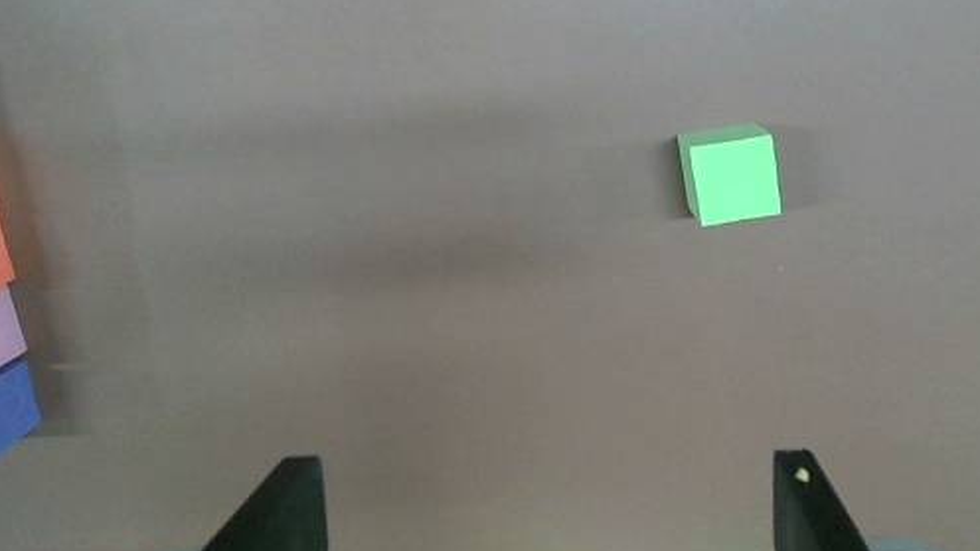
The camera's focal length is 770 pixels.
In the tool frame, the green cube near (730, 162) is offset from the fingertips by eleven centimetres to the right, three centimetres up and thirty-eight centimetres forward.
